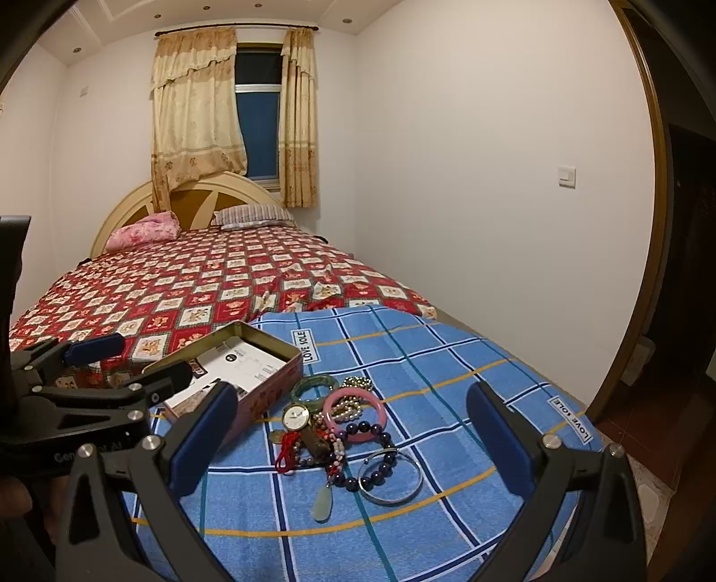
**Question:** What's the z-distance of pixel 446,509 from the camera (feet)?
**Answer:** Depth: 0.7 feet.

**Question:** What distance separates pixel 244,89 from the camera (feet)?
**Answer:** I'd estimate 5.8 feet.

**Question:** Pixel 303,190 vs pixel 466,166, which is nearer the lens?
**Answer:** It's pixel 466,166.

